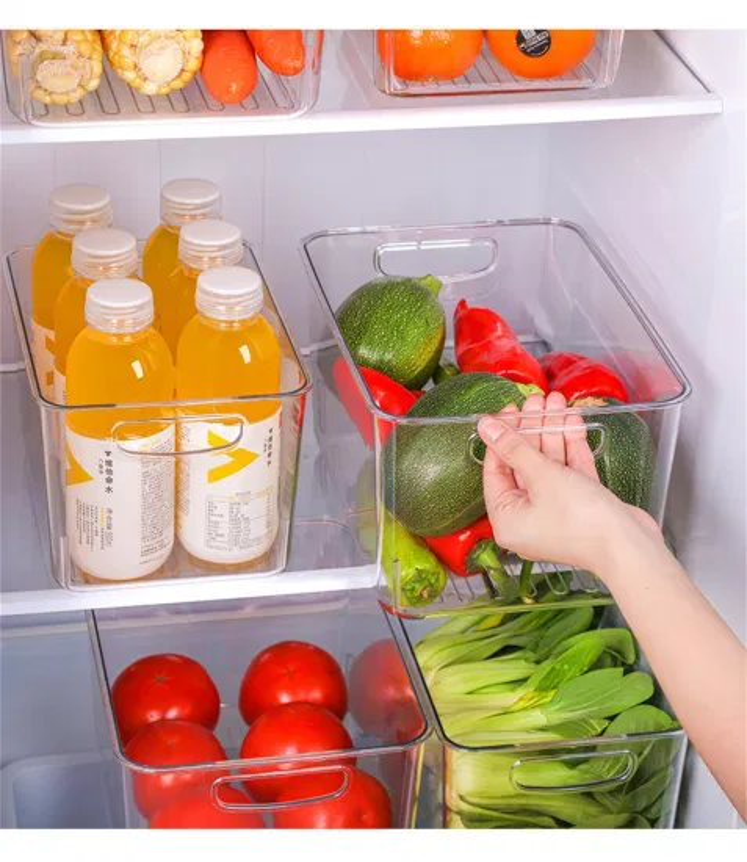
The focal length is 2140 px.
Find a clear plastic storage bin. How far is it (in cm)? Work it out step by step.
Position in the image: (544, 323)
Edges: (393, 605), (550, 220)
Size in pixels = √((550 − 393)² + (605 − 220)²) = 416 px
True size ≈ 28.3 cm
Depth = focal length × true size ÷ size in pixels = 2140 × 28.3 ÷ 416 = 145.6 cm
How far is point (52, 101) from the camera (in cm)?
123.5
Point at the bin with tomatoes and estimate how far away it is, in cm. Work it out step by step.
Position in the image: (262, 717)
Edges: (102, 691), (425, 735)
Size in pixels = √((425 − 102)² + (735 − 691)²) = 326 px
True size ≈ 23.2 cm
Depth = focal length × true size ÷ size in pixels = 2140 × 23.2 ÷ 326 = 152.3 cm
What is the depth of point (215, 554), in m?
1.323
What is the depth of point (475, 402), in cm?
133.3
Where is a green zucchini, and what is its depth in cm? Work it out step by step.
Position in the image: (443, 455)
Edges: (407, 528), (484, 373)
Size in pixels = √((484 − 407)² + (528 − 373)²) = 173 px
True size ≈ 10.7 cm
Depth = focal length × true size ÷ size in pixels = 2140 × 10.7 ÷ 173 = 132.4 cm
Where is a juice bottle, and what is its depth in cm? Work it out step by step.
Position in the image: (111, 433)
Edges: (118, 279), (118, 580)
Size in pixels = 580 − 279 = 301 px
True size ≈ 17.8 cm
Depth = focal length × true size ÷ size in pixels = 2140 × 17.8 ÷ 301 = 126.6 cm
